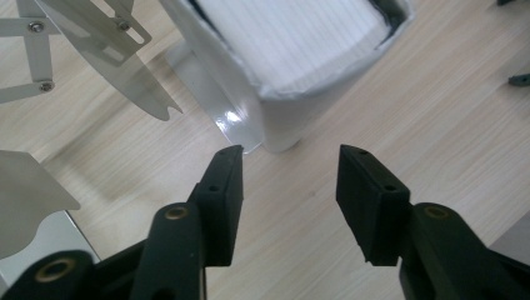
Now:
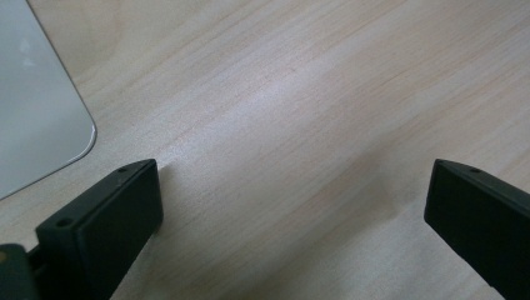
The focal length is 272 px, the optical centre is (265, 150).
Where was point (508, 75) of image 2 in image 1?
[285, 234]
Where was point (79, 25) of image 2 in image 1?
[100, 239]
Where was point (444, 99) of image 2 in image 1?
[254, 250]
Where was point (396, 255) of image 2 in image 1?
out of view
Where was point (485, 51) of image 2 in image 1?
[274, 224]
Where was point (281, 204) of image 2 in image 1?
out of view
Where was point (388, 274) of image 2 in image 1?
out of view
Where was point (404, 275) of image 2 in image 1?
out of view
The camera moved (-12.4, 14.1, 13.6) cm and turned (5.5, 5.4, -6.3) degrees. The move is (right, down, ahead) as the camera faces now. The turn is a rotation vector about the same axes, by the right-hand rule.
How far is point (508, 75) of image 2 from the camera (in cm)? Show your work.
In image 1: (285, 234)
Lens distortion: small
With the camera's turn undone = (285, 234) rotated by (-5.5, -5.4, 6.3) degrees = (248, 264)
Shift in x = 248 - 508 = -260 px
Pixels from centre = 248 - 265 = -17 px
Depth = (focal length * move right - pixels from centre * move ahead) / shift = (272 * (-12.4) - (-17) * 13.6) / (-260) = (-3372.8 - (-231.2)) / (-260) = -3141.6 / (-260) = 12.1 cm
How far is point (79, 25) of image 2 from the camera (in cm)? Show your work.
In image 1: (100, 239)
Lens distortion: small
With the camera's turn undone = (100, 239) rotated by (-5.5, -5.4, 6.3) degrees = (44, 254)
Shift in y = 254 - 25 = 229 px
Pixels from centre = 254 - 150 = 104 px
Depth = (focal length * move down - pixels from centre * move ahead) / shift = (272 * 14.1 - 104 * 13.6) / 229 = (3835.2 - 1414.4) / 229 = 2420.8 / 229 = 10.6 cm
